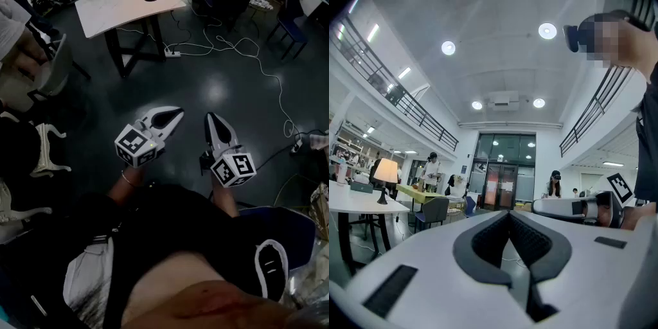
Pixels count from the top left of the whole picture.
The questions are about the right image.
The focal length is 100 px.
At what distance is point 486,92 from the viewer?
4457 millimetres

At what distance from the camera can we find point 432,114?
13.075 feet

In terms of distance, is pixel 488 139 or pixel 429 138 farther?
pixel 488 139

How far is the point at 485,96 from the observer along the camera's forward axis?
4731mm

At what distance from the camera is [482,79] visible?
3.849 m

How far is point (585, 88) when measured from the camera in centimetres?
192.4

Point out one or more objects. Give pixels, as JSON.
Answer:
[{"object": "lamp", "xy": [385, 174]}]

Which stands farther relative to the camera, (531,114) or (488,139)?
(488,139)

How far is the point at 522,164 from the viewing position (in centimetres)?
492.4

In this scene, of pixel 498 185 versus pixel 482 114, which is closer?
pixel 498 185

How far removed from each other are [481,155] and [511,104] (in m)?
3.228

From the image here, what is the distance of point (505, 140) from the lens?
5649 millimetres

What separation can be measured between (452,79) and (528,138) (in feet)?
17.121

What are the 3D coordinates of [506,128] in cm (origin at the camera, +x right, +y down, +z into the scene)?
(68.7, -209.4, 534.4)

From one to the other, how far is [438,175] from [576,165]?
228.66 inches

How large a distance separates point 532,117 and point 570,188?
14.556ft

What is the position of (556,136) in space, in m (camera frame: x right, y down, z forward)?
(3.430, -1.573, 4.585)

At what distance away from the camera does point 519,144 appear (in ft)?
17.550
